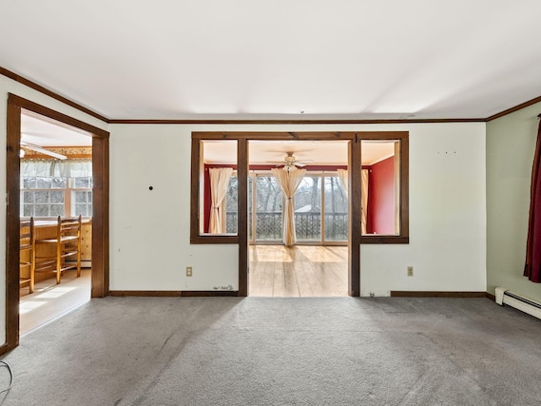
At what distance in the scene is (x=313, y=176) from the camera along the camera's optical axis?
7590 millimetres

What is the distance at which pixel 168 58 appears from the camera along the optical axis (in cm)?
199

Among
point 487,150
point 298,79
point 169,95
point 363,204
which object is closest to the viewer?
point 298,79

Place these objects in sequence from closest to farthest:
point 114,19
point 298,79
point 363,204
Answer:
point 114,19 < point 298,79 < point 363,204

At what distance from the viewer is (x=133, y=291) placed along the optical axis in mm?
3461

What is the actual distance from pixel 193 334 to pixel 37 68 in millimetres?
2540

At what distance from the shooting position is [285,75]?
221 centimetres

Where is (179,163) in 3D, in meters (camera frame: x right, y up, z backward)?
(-1.16, 0.51, -3.47)

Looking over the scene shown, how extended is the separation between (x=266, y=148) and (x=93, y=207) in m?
3.18

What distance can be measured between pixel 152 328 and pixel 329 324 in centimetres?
169

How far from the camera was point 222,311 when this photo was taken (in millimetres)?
2947

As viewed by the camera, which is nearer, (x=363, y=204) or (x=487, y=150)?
(x=487, y=150)

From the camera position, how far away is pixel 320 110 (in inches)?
118

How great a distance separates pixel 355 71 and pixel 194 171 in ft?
7.32

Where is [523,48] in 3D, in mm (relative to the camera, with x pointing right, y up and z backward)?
(1730, 1053, -1748)

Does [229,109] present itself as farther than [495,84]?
Yes

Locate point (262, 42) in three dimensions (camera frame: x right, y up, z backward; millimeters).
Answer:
(-46, 1060, -1762)

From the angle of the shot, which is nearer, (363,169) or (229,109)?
(229,109)

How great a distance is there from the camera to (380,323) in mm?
2571

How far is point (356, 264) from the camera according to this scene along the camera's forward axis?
3337mm

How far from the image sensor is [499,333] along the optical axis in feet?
7.66

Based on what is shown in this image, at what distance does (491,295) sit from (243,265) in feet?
10.0

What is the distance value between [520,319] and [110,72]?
14.6 ft
